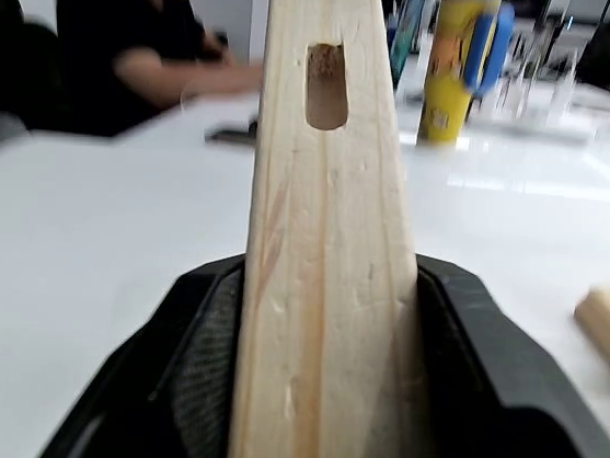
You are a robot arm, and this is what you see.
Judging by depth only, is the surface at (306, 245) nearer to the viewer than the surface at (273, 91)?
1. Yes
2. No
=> 1
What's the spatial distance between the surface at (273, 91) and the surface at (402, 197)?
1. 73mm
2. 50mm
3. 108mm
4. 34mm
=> 2
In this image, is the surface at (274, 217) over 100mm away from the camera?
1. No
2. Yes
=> 1
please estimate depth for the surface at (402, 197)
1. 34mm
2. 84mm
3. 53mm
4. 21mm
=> 2
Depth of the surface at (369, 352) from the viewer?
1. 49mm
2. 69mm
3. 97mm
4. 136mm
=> 2
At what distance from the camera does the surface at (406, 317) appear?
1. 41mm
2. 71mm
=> 2
